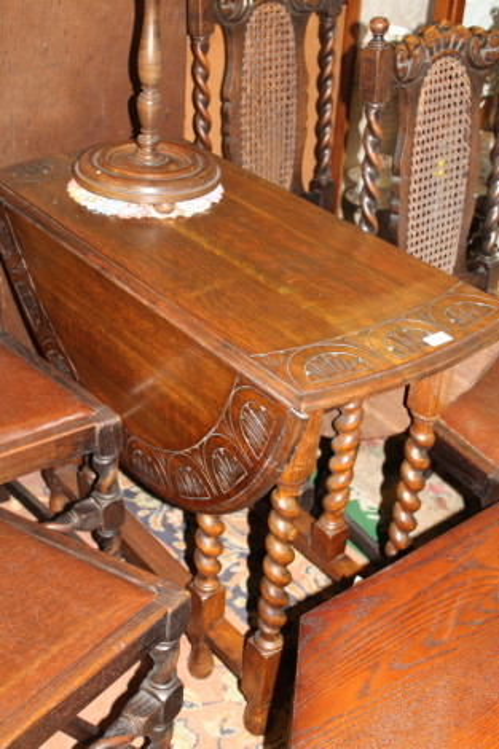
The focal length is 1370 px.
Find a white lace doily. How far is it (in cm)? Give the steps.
Pixel: (141, 207)
Endpoints: (74, 199), (217, 201)
Apparent size = sqrt((217 - 74)**2 + (201 - 199)**2) = 143 px
Physical size ~ 31.0 cm
Distance from the camera = focal length * physical size / apparent size = 1370 * 31.0 / 143 = 297.0 cm
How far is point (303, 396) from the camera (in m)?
2.456
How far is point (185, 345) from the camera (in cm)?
263.3
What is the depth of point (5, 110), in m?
3.197
